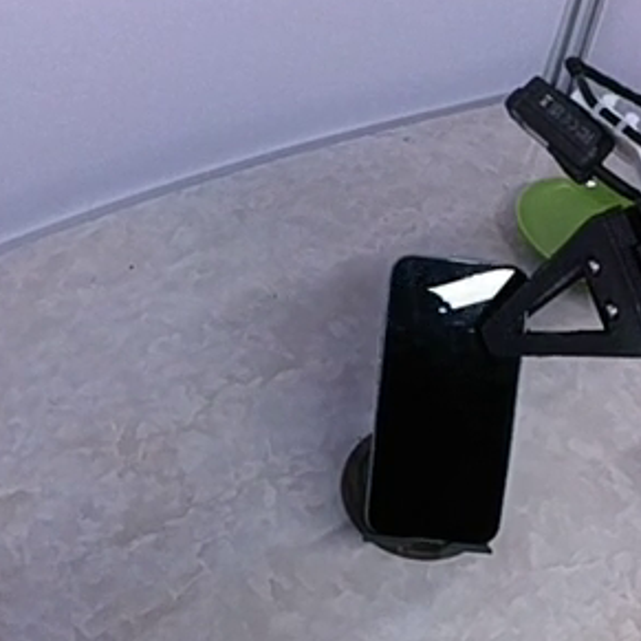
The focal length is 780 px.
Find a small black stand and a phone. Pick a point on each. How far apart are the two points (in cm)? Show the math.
Small black stand: pixel (441, 545), depth ~ 43.2 cm
Phone: pixel (441, 450), depth ~ 39.7 cm
Gap across the image ~ 5.4 cm
Depth gap = 43.2 - 39.7 = 3.5 cm
Straight-line distance = sqrt(gap across the image**2 + depth gap**2) = sqrt(5.4**2 + 3.5**2) = 6.4 cm
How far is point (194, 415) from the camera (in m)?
0.474
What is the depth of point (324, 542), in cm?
43.5
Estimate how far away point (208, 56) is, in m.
0.569
